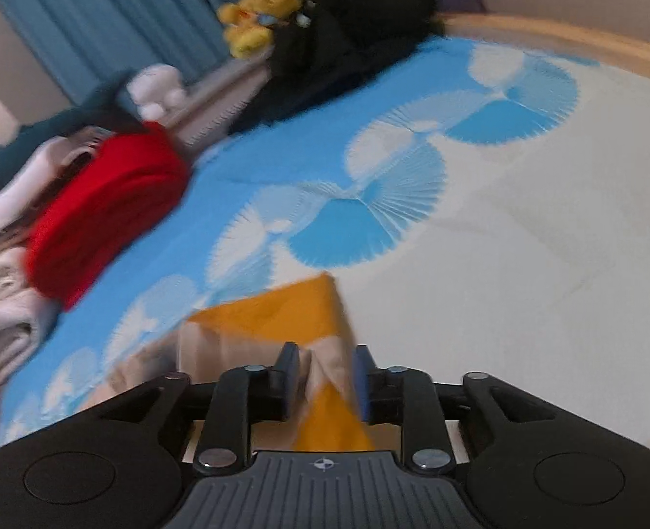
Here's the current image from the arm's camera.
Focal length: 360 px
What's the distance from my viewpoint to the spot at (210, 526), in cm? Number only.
4.0
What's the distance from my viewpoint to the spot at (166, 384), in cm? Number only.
8.5
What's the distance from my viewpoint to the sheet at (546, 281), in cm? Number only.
28.4
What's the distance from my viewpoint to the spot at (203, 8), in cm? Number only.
150.6
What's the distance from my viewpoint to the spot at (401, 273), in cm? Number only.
38.1
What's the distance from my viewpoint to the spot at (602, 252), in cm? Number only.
26.3
